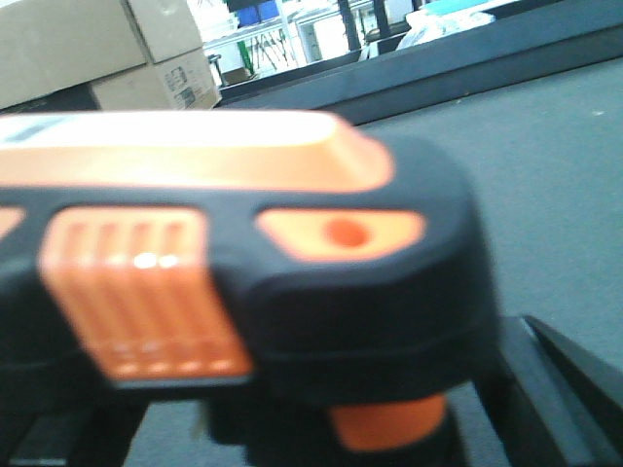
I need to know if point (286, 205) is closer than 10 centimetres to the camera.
yes
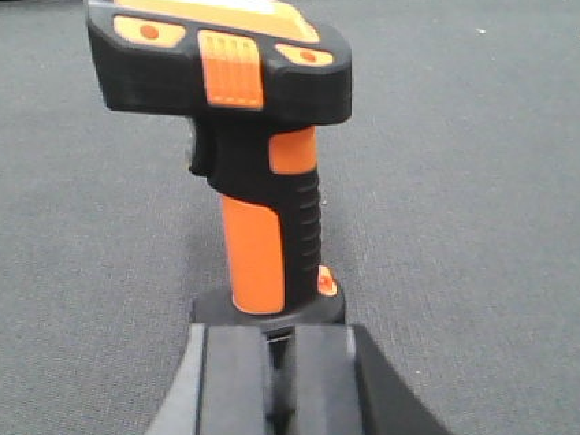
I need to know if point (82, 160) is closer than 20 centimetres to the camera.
no
